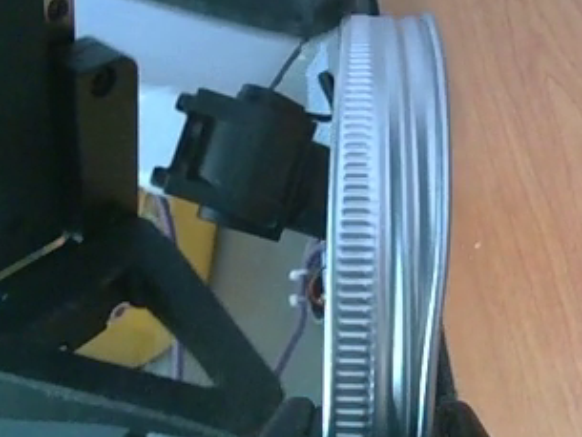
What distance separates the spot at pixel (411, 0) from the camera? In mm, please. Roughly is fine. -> About 574 mm.
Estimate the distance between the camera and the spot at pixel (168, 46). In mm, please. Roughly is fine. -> About 791 mm.
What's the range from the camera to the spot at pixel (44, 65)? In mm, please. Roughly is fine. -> About 175 mm.
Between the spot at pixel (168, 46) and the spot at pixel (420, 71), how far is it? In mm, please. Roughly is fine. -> About 738 mm.
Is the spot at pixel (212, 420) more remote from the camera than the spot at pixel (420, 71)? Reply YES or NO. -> YES.
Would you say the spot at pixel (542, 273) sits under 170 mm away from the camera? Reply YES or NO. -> NO.
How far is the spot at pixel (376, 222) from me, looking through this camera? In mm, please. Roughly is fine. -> About 76 mm.
